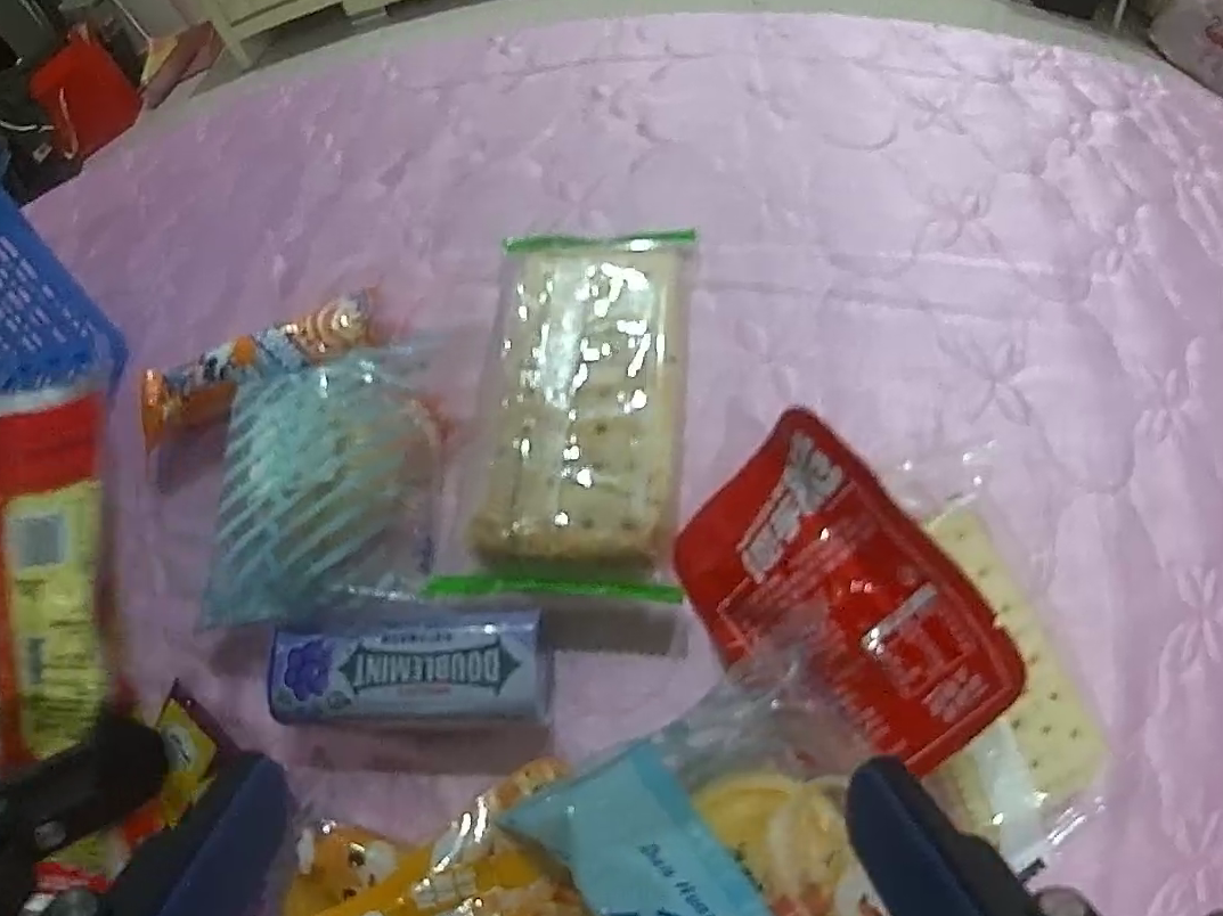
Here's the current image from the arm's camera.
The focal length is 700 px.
- Suppose two grippers wait at opposite side edges of the image. Which one, right or left, has the longer reach to the Doublemint box @ x=409, y=671?
- right
- The red pouch would vanish from the frame earliest under a pan in which direction, right or left?
- left
- Suppose a sheet of paper hides the photo's left half. Would most of the red pouch be hidden?
- no
- Were the photo reflected across its horizontal midline, where would the blue-striped packet @ x=324, y=483 end up, right or left?
- left
